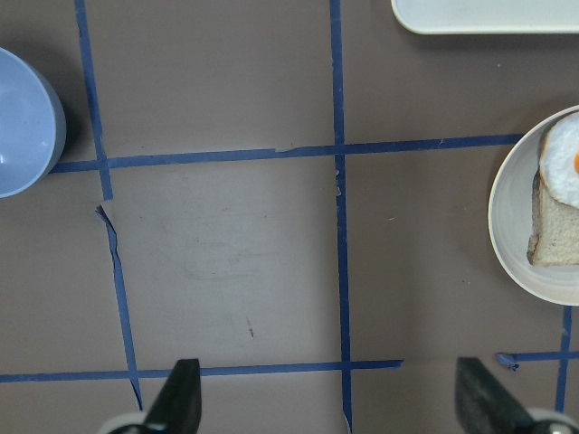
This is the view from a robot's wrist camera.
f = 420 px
### Compute the distance from the fingertips to the fried egg at pixel (559, 155). Report lengths in inches. Roughly is fine.
Around 14 in to the fried egg at pixel (559, 155).

### Would a 5 in advance of the TCP along its approach vector fall short of the plate at pixel (554, 284)? Return a boolean.
True

### Find the gripper displacement, left-right and up-down in the camera view, that aligns it with the bread at pixel (554, 243). Report lengths in inches. Roughly is fine.
10 in right and 0 in up.

### What distance along the pointing axis separates the jaws from the bread at pixel (554, 243)? Report lengths in inches. Roughly is fine.
The bread at pixel (554, 243) is 10 in ahead.

### What left-right shift would put the TCP in line with the plate at pixel (554, 284)? Report lengths in inches. Roughly is fine.
Best guess: 10 in right.

